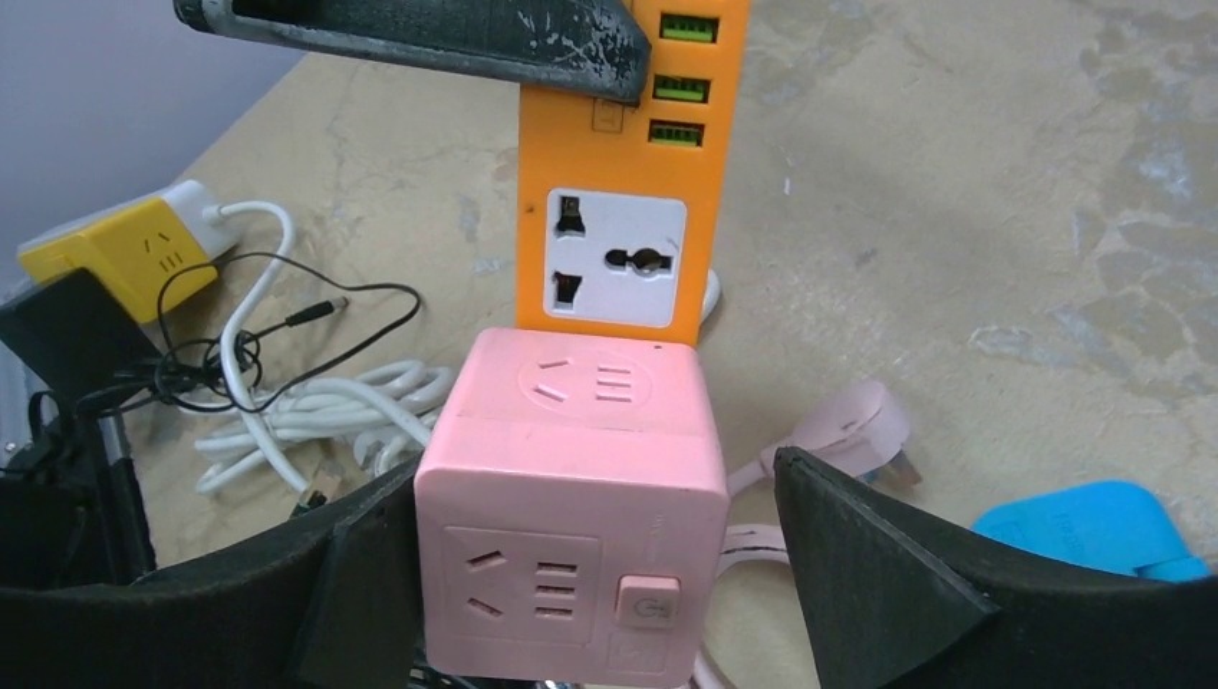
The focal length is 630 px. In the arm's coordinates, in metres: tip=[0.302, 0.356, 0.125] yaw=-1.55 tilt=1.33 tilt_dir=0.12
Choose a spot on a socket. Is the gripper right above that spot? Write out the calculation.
Socket: pixel (615, 240)
Going straight down, the gripper lands at: (612, 463)
Gap right in the picture ≈ 0.010 m
Gap up in the picture ≈ 0.047 m
Picture right, in the arm's axes = (cos(yaw), sin(yaw)) = (cos(-1.55), sin(-1.55)) = (0.021, -1.000)
Picture up, in the arm's axes = (-sin(yaw), cos(yaw)) = (1.000, 0.021)
Move = gap right · picture right + gap up · picture up = 0.010 · (0.021, -1.000) + 0.047 · (1.000, 0.021) = (0.047, -0.009) m
Goal = tip + move = (0.302, 0.356) + (0.047, -0.009) = (0.349, 0.347) m
Distance to move = √(0.047² + (-0.009)²) = 0.048 m
Lined up (within 0.02 m)? 0.048 ≥ 0.02, so no
